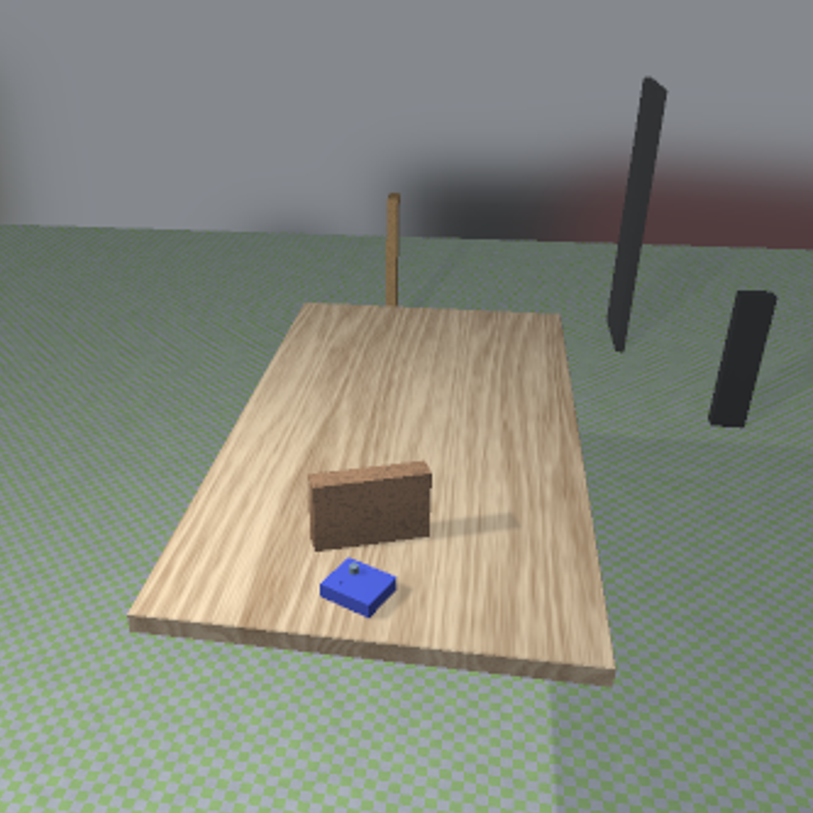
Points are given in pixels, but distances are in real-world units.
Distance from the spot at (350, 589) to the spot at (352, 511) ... 4 in
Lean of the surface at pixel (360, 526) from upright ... 0°
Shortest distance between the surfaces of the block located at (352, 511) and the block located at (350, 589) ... 2 in
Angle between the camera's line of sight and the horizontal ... 27°
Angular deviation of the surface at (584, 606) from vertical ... 90°
